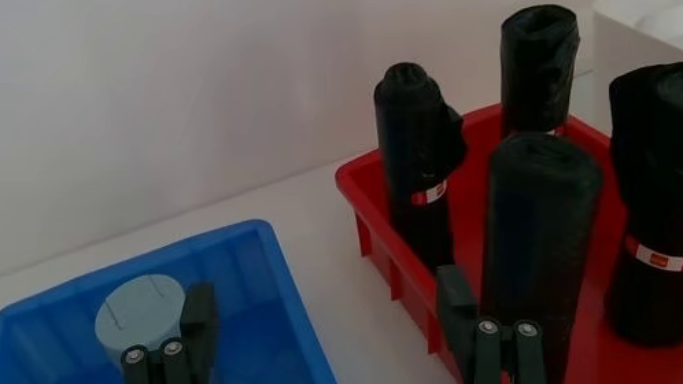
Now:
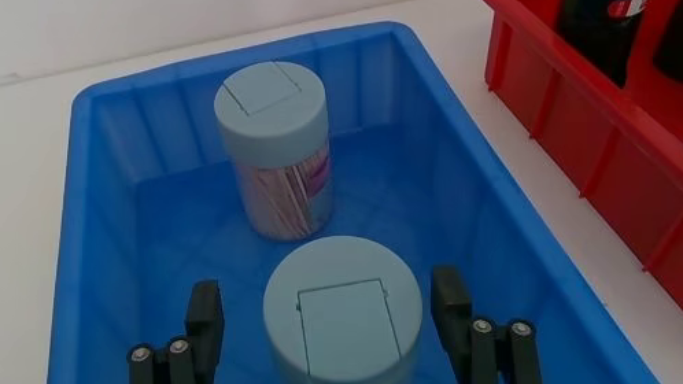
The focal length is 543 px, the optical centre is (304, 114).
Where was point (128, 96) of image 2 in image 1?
[36, 312]
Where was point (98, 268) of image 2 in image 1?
out of view
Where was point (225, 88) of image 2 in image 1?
[106, 305]
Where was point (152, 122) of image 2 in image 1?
[61, 329]
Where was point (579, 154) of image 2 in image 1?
[421, 315]
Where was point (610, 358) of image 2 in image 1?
out of view
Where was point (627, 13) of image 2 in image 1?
[427, 200]
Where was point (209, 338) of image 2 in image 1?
on the gripper
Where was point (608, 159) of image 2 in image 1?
[434, 323]
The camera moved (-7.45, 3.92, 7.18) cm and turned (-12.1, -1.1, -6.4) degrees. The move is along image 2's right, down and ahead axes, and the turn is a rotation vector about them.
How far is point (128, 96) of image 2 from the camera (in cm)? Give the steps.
Same point in image 1: (36, 312)
Lens distortion: small
With the camera's turn undone = (36, 312) rotated by (12.1, 1.1, 6.4) degrees = (48, 160)
Shift in x = 48 - 128 = -80 px
Pixels from centre = 48 - 304 = -256 px
Depth = (focal length * move right - pixels from centre * move ahead) / shift = (543 * (-7.45) - (-256) * 7.18) / (-80) = (-4045.35 - (-1838.08)) / (-80) = -2207.27 / (-80) = 27.6 cm
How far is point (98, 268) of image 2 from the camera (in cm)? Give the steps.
Same point in image 1: out of view, so can't triangulate
Depth ~ 20.8 cm
